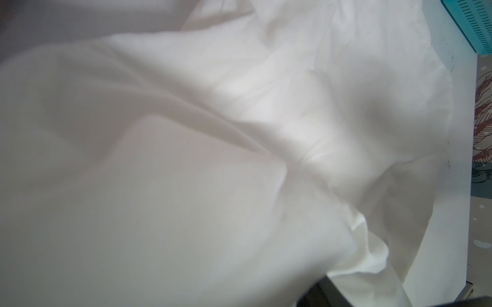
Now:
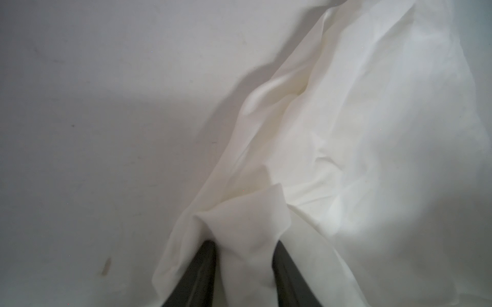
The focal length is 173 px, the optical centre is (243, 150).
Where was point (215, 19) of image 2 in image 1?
out of view
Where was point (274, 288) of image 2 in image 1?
moved
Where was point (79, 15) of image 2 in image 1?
out of view
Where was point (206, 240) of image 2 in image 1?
moved
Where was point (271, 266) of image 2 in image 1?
moved
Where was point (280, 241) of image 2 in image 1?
moved
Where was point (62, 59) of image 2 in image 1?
out of view
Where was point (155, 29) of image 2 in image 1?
out of view
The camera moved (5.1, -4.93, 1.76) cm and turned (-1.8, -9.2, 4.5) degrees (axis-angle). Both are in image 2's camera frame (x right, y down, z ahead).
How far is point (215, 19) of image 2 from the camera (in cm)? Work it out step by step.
Match in image 1: out of view, so can't triangulate
Depth by eye ≈ 9.4 cm
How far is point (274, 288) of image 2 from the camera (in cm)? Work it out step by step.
Match in image 1: it moved, so can't triangulate
Depth by eye ≈ 7.8 cm
